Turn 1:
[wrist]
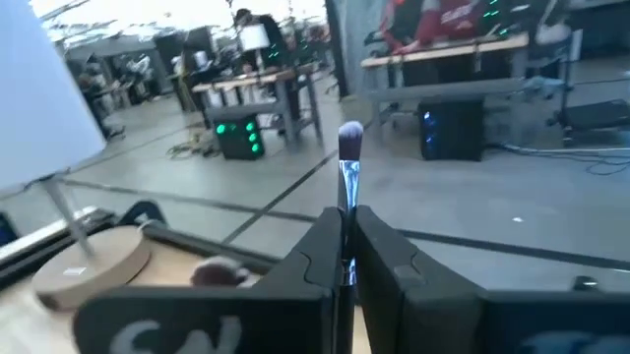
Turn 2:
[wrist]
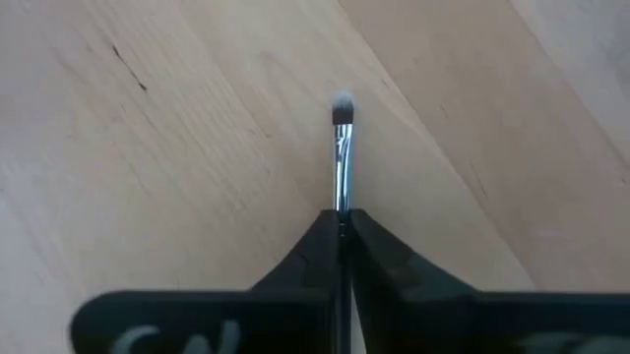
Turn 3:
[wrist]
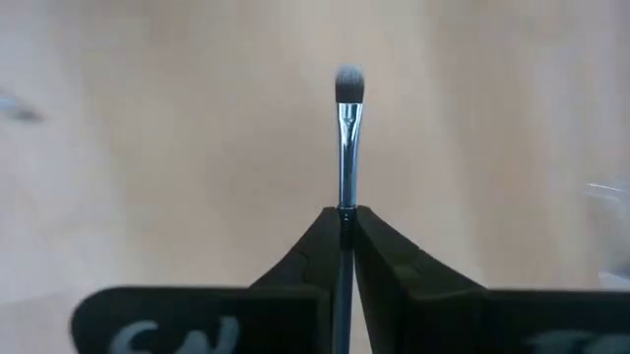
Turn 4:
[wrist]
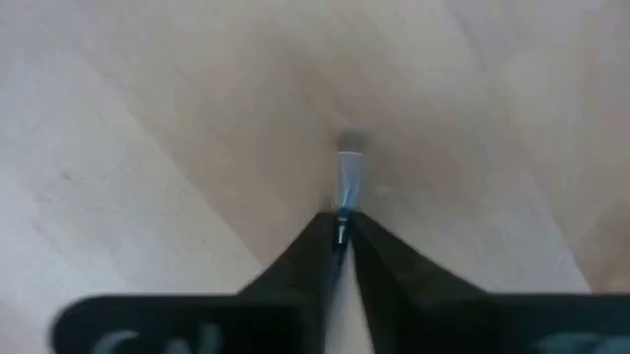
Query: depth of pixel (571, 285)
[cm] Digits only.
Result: 9
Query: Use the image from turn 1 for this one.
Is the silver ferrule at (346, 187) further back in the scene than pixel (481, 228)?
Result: no
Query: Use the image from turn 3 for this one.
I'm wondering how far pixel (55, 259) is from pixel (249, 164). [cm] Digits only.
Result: 12
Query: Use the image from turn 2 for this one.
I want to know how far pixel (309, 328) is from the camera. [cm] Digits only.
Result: 4
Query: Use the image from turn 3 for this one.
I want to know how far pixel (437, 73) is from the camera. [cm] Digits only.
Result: 16
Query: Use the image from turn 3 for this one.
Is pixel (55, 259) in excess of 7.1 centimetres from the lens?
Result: yes
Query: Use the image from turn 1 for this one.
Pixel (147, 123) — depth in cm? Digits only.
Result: 527
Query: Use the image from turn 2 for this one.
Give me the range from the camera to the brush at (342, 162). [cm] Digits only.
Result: 9
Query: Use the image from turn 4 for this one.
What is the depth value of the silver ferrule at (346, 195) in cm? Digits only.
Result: 8
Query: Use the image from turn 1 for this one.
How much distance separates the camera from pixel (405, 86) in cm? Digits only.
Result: 277
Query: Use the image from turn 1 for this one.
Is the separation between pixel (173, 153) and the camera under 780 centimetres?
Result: yes
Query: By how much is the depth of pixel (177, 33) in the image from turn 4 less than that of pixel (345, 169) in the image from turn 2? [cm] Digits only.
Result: 2
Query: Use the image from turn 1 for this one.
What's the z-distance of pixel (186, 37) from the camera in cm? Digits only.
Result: 374
